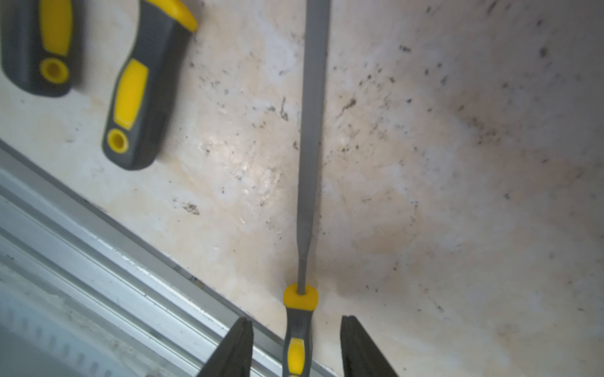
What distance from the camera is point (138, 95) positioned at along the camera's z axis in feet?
0.235

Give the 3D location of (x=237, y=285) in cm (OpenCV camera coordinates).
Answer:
(-3.2, 4.4, 11.2)

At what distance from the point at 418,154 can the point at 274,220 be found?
6.2cm

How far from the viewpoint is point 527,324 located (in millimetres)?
93

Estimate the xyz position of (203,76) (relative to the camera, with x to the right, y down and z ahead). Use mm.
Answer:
(-36, -42, 80)

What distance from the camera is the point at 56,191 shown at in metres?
0.111

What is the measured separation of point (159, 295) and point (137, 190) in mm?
61

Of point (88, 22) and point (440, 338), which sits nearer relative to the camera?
point (88, 22)

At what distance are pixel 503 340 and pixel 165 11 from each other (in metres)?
0.181

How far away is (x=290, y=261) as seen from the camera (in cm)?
10.1

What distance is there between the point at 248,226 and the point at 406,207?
68mm

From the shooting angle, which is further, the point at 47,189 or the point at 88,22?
the point at 47,189

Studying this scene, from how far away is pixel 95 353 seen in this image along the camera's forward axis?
0.144m

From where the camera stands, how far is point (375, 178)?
83 millimetres

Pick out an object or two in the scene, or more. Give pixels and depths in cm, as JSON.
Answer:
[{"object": "bench", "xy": [458, 163], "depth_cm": 7.6}, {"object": "file", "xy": [311, 130], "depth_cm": 7.9}]

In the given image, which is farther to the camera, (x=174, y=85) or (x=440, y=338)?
(x=440, y=338)

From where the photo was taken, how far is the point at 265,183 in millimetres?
90

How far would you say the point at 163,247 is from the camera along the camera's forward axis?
112mm
